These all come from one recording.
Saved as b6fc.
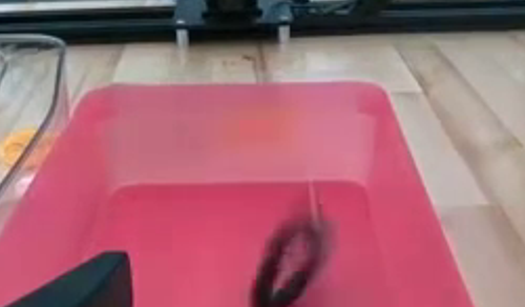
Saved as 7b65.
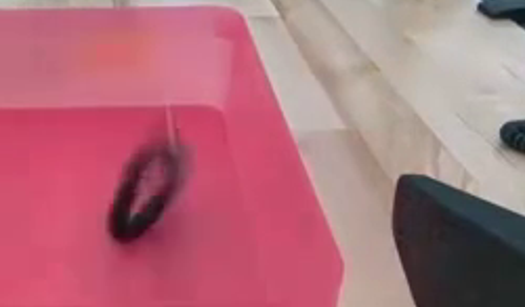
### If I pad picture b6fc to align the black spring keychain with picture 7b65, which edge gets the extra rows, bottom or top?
Bottom

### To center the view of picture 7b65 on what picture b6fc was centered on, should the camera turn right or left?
Left

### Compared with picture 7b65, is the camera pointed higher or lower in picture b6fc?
Higher

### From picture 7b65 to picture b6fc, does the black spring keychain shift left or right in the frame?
Right

